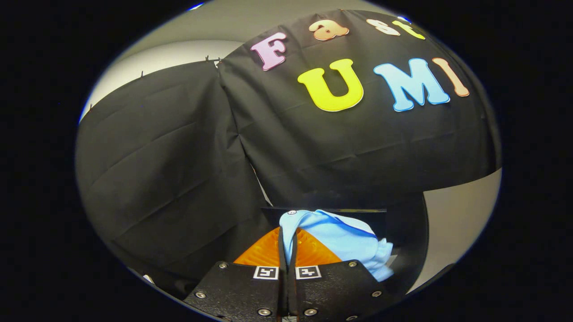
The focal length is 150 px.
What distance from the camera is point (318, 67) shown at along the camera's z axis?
24.35 inches

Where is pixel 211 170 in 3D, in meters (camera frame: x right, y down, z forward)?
(-0.441, 0.021, 0.728)

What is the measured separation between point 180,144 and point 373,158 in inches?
40.33

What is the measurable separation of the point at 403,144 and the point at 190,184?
1122 mm

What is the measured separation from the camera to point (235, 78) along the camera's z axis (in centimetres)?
78.2

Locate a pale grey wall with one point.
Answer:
(179,53)

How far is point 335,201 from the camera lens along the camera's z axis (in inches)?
33.98

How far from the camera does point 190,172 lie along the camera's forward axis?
0.64m

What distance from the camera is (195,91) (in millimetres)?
677

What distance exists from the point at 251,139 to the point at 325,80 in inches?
22.77

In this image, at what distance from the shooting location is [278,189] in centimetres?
91.4

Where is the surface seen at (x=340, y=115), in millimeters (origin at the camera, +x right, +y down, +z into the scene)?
(259, -308, 686)

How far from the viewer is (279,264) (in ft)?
0.25

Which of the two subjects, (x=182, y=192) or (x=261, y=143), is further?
(x=261, y=143)

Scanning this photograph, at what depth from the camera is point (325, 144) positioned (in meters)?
0.76

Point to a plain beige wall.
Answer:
[460,219]

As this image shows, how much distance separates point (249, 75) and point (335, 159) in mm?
822

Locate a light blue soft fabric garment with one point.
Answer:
(344,241)

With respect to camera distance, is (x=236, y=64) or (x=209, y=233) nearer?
(x=209, y=233)

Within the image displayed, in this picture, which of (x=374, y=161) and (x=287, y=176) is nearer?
(x=374, y=161)
